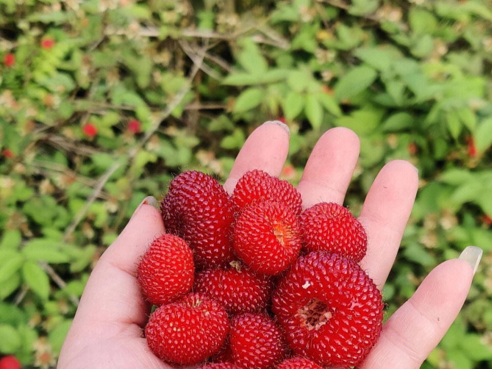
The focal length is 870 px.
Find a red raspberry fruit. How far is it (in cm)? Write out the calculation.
Location: (328, 310)
Opposite edges: (294, 264), (365, 355)
Size in pixels = sqrt((365 - 294)^2 + (355 - 264)^2) = 115 px
True size: about 2.6 cm
Depth = focal length * true size / size in pixels = 870 * 2.6 / 115 = 19.7 cm
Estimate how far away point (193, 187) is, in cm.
20.7
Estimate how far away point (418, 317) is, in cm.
20.5
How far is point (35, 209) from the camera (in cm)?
25.5
